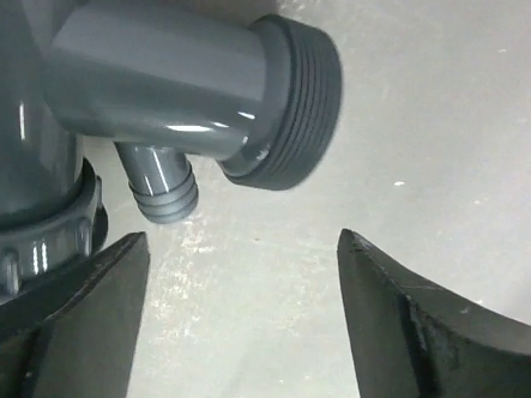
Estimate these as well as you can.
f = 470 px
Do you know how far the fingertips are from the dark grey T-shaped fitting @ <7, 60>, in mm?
About 84 mm from the dark grey T-shaped fitting @ <7, 60>.

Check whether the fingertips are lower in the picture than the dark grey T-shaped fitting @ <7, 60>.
Yes.

